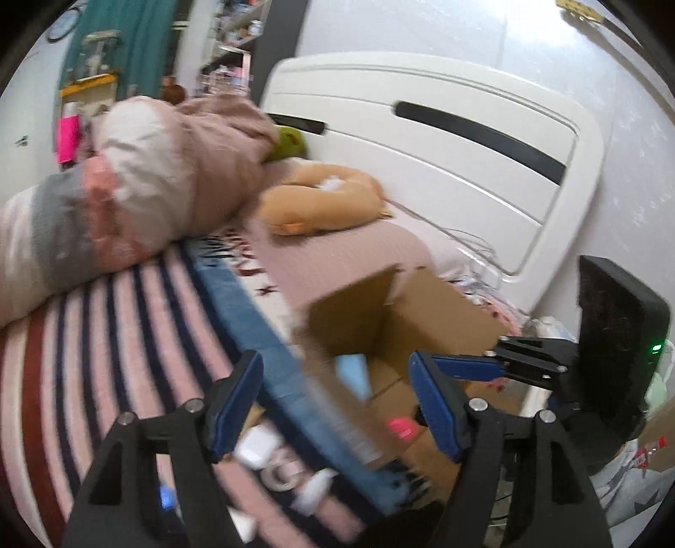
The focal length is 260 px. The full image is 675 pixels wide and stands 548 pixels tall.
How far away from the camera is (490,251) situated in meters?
0.57

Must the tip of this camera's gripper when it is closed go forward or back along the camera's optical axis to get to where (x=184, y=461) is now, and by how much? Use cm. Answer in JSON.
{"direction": "back", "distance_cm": 8.0}

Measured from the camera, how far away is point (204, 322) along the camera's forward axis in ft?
1.33

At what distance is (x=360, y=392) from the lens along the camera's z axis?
26.6 centimetres

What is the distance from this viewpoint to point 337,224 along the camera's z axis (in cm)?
53.8

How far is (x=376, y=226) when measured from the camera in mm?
562

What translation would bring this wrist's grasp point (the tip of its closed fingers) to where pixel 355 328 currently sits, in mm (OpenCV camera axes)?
(24, 20, 191)

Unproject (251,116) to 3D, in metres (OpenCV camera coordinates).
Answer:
(-0.221, -0.437, 0.543)

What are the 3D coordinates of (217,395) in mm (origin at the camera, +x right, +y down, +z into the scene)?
(-44, 41, 82)

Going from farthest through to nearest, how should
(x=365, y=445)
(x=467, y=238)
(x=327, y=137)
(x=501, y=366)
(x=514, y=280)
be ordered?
(x=327, y=137)
(x=467, y=238)
(x=514, y=280)
(x=365, y=445)
(x=501, y=366)

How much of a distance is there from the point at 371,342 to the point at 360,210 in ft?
1.03

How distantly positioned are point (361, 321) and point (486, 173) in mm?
512

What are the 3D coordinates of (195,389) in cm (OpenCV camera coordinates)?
(-19.8, 14.8, 30.5)

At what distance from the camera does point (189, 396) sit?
0.960 feet

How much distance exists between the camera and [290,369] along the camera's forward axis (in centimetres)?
37.0

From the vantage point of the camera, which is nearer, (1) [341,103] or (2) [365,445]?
(2) [365,445]

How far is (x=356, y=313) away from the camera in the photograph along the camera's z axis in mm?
304

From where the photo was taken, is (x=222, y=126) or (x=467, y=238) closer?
(x=222, y=126)

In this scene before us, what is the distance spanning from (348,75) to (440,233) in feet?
2.27

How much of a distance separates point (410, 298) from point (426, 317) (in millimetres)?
33

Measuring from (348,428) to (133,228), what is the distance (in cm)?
53.4

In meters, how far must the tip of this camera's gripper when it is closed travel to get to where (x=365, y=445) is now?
0.17

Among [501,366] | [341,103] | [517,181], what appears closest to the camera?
[501,366]

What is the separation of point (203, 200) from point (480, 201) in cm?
66.5

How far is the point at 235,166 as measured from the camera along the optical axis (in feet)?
1.68

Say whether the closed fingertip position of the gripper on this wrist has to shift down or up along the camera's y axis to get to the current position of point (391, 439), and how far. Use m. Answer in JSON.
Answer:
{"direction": "down", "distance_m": 0.090}

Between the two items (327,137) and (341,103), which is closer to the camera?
(341,103)
